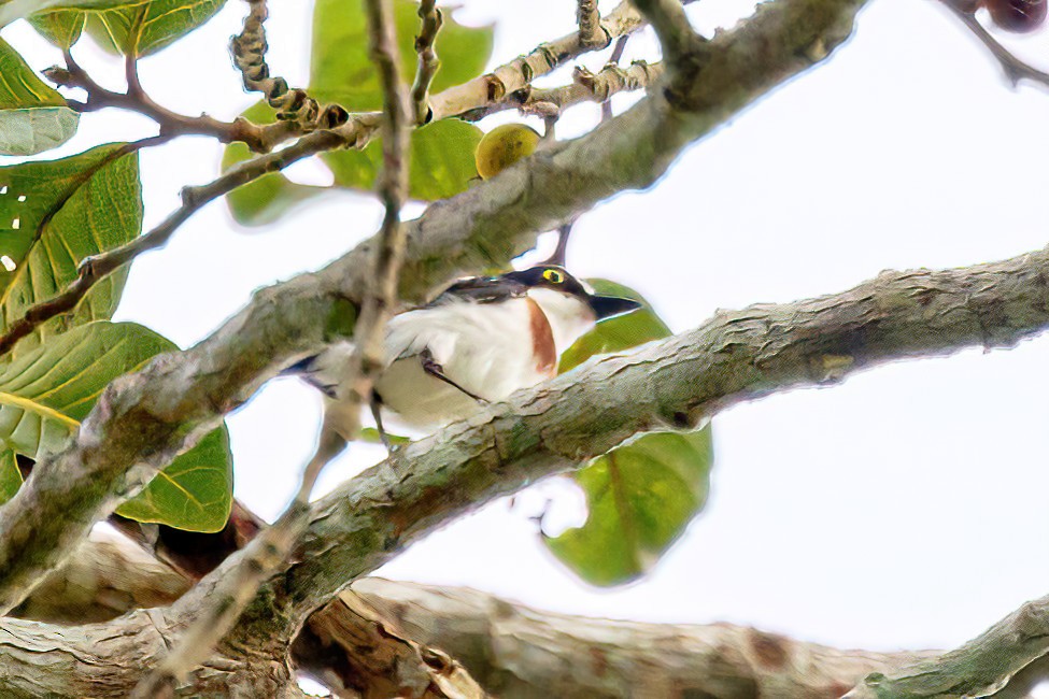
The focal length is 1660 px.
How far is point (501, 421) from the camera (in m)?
0.361
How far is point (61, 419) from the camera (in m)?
0.387
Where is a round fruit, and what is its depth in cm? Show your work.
Position in the image: (504, 148)
Edge pixels: (477, 166), (534, 129)
Apparent size = sqrt((534 - 477)^2 + (166 - 129)^2) = 68 px
Physical size ≈ 1.7 cm
Distance = focal length * physical size / apparent size = 1660 * 1.7 / 68 = 41.5 cm
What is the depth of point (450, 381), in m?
0.483
